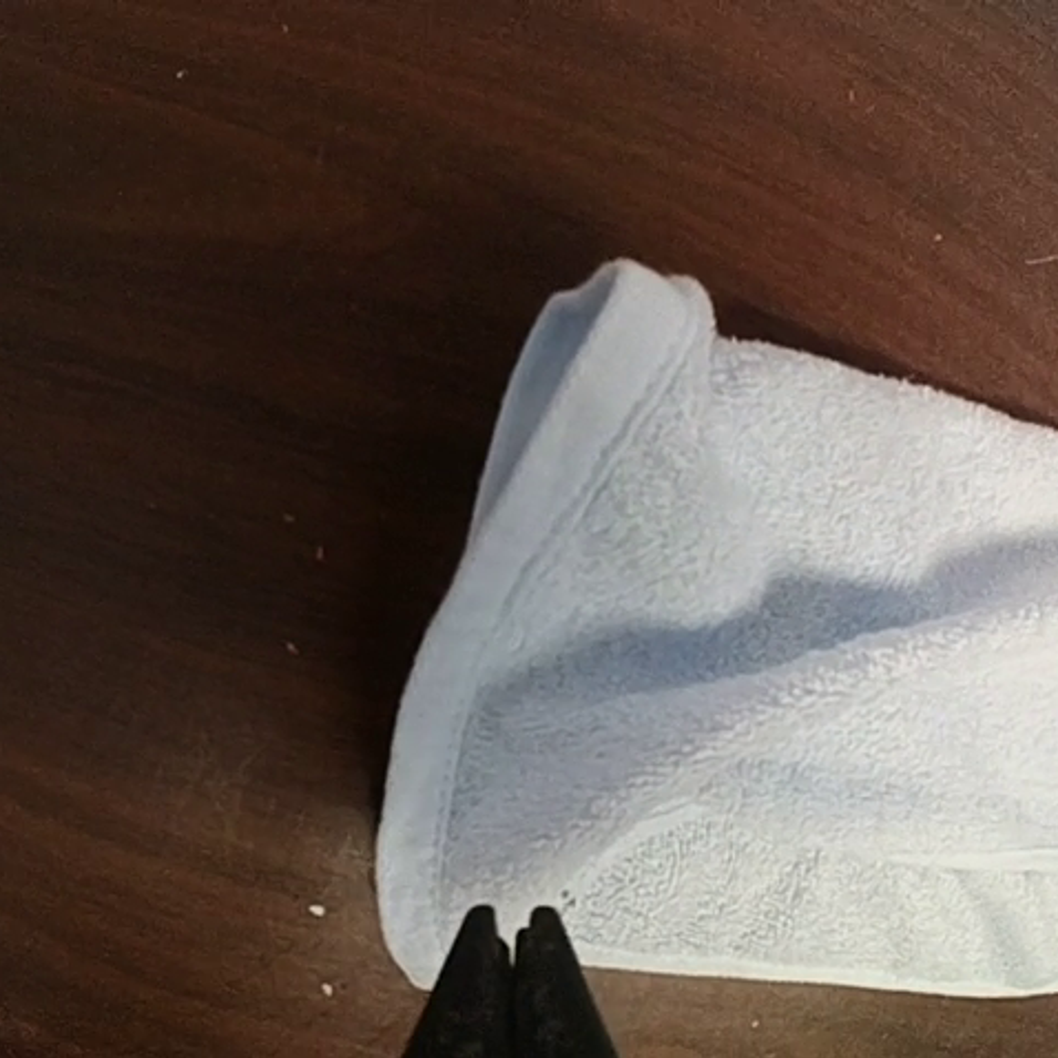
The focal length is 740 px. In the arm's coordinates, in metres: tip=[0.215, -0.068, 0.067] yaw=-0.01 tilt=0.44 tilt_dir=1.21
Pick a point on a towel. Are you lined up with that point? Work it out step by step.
Towel: at (802, 685)
Spot straight below the gripper: (469, 811)
Offset right in the image ≈ 0.073 m
Offset up in the image ≈ 0.025 m
Image right, in the arm's axes = (cos(yaw), sin(yaw)) = (cos(-0.01), sin(-0.01)) = (1.000, -0.010)
Image up, in the arm's axes = (-sin(yaw), cos(yaw)) = (0.010, 1.000)
Move = offset right × image right + offset up × image up = 0.073 × (1.000, -0.010) + 0.025 × (0.010, 1.000) = (0.073, 0.024) m
Target = tip + move = (0.215, -0.068) + (0.073, 0.024) = (0.288, -0.044) m
Length of the move = √(0.073² + 0.024²) = 0.077 m
Lined up (within 0.02 m)? 0.077 ≥ 0.02, so no
